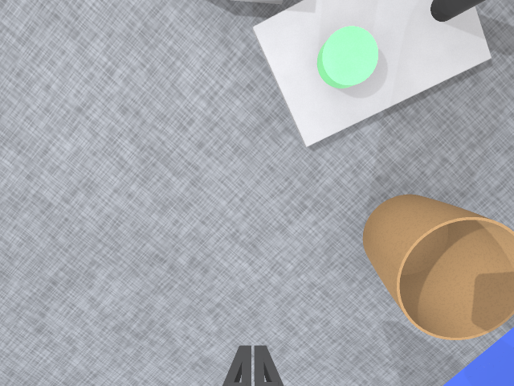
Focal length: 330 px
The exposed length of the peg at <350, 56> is 21 millimetres.
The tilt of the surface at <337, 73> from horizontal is 0 degrees.
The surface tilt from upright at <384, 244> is 3 degrees.
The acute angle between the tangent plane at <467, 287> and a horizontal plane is 87 degrees.
